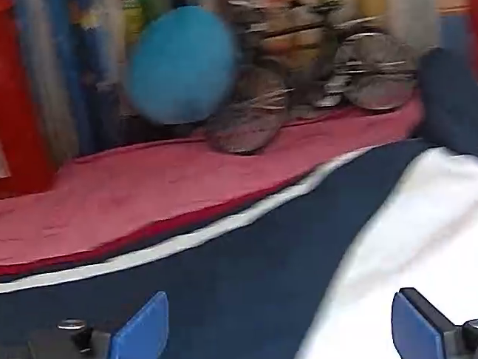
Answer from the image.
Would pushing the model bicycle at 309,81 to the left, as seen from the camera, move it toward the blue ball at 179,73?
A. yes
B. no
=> A. yes
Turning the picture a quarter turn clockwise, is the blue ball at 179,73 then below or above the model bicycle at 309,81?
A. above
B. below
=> A. above
